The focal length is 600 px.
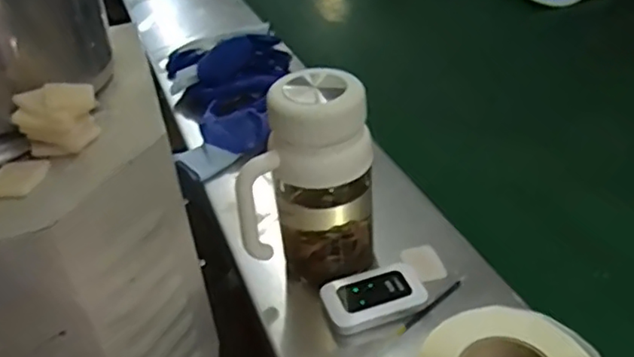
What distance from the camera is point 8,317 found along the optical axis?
48.8 centimetres

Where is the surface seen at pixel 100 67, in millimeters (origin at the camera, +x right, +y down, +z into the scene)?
(-225, -115, 627)

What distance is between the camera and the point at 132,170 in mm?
523

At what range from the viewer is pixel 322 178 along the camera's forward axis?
0.543m

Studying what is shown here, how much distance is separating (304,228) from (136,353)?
0.204m

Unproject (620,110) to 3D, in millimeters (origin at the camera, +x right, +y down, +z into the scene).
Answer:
(451, -101, 898)

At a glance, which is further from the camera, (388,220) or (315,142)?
(388,220)

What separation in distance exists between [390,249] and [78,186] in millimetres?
334

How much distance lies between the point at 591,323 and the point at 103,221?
0.725 meters

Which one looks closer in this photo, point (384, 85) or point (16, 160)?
point (16, 160)

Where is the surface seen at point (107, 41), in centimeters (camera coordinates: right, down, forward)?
(-20.9, -13.6, 60.3)

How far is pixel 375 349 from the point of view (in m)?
0.676

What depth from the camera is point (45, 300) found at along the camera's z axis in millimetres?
493

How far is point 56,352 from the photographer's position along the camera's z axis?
20.93 inches

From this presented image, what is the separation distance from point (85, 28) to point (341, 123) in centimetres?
26.2

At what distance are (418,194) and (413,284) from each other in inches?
5.99

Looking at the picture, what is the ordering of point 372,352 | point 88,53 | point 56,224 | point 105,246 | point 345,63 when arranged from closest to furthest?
point 56,224 < point 105,246 < point 88,53 < point 372,352 < point 345,63

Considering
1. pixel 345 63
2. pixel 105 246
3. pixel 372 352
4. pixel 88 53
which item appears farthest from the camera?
pixel 345 63

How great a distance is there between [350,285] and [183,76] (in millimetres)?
504

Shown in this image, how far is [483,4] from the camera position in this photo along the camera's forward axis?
145.5 centimetres

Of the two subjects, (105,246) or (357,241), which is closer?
(105,246)

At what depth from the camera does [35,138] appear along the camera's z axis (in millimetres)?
517

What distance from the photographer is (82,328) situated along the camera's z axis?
0.530 metres
